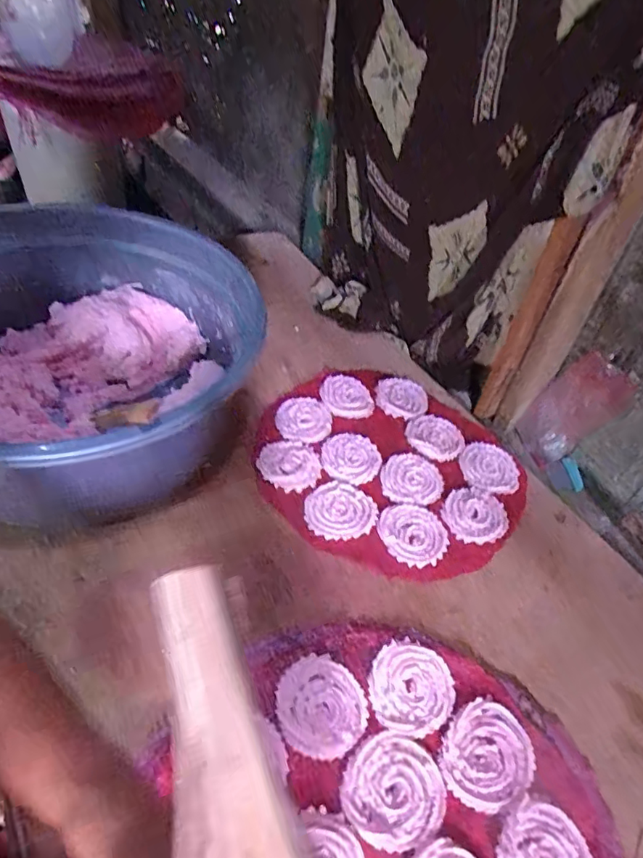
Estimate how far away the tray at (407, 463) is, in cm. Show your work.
Edge pixels: (257, 475), (525, 475)
Physical span ≈ 34.1 cm
Apparent span = 525 − 257 = 268 px
Focal length ≈ 540 px
Depth = focal length × physical span / apparent span = 540 × 34.1 / 268 = 68.7 cm
